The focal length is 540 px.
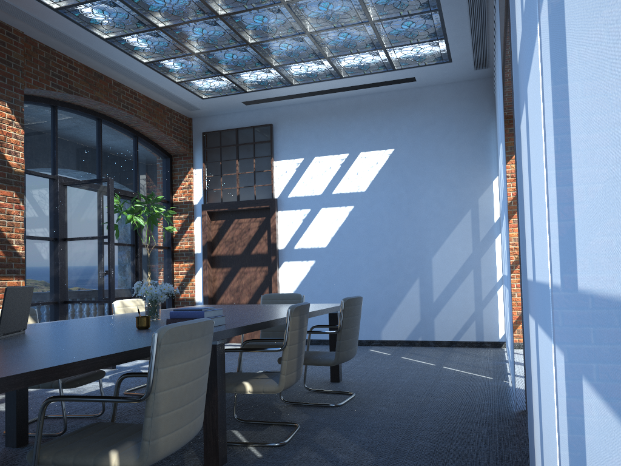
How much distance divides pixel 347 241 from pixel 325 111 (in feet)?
7.12

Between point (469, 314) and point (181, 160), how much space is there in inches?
219

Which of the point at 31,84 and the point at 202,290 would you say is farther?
the point at 202,290

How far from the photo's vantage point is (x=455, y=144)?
813 centimetres

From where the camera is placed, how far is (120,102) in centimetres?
780

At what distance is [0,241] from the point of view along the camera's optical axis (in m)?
5.77

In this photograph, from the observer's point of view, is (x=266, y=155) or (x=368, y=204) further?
(x=266, y=155)

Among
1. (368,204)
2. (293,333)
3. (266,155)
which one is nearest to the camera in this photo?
(293,333)

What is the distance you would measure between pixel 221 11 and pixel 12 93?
98.9 inches

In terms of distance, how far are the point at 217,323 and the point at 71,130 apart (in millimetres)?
5390

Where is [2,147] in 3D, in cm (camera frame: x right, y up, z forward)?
(-335, 116, 584)

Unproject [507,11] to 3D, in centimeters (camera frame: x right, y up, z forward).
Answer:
(196, 241, 535)

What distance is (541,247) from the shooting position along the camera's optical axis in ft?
4.65

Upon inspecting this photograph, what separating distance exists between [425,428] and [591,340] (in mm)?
3355

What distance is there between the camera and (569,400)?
38.5 inches

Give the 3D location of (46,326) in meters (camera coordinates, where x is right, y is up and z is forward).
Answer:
(-1.83, -0.50, 3.74)

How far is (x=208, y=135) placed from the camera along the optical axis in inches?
372

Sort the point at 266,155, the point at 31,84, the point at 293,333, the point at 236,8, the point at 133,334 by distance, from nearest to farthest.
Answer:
the point at 133,334 → the point at 293,333 → the point at 236,8 → the point at 31,84 → the point at 266,155

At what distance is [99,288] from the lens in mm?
6982

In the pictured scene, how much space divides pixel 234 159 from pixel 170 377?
7410mm

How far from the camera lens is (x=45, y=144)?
276 inches

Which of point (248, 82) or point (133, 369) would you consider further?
point (248, 82)

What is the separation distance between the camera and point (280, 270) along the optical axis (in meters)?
8.99
